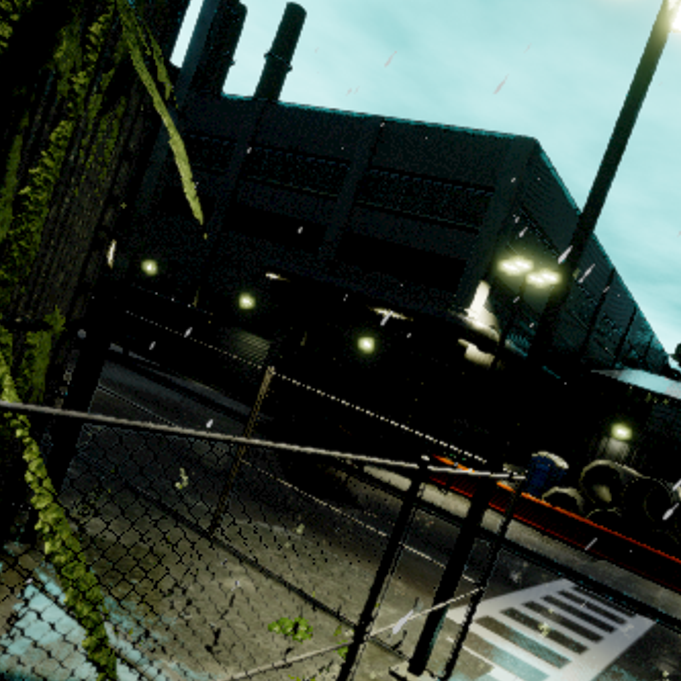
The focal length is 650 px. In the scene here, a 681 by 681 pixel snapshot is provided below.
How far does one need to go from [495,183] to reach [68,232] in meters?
24.1

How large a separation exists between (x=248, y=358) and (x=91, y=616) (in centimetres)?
2948

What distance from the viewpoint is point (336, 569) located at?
39.0 feet

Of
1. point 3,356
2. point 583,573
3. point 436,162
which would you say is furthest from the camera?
point 436,162

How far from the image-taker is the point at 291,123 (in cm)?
3652

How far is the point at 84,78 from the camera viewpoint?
6.36 metres

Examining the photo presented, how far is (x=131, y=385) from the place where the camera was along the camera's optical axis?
1067 inches

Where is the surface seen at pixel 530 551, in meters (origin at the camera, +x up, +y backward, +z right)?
(-6.71, -19.38, 6.05)

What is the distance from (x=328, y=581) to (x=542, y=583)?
27.5ft

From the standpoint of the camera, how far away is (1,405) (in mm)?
2631

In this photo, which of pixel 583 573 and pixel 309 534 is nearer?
pixel 309 534

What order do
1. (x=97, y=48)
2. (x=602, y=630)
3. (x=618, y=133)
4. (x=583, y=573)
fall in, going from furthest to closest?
(x=583, y=573) > (x=602, y=630) > (x=618, y=133) > (x=97, y=48)

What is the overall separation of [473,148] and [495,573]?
19893 mm

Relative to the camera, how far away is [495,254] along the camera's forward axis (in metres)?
27.9

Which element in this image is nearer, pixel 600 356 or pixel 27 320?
pixel 27 320

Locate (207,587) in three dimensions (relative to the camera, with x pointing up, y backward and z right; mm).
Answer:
(-3556, -9223, -1847)

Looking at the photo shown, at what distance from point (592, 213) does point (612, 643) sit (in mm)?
10072

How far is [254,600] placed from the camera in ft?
30.5

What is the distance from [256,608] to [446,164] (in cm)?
2492

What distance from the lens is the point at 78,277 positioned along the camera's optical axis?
318 inches

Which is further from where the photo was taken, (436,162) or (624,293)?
(624,293)

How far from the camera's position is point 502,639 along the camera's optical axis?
11.2 m

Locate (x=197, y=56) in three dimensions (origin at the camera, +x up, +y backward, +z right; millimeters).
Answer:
(3098, -8250, -1514)
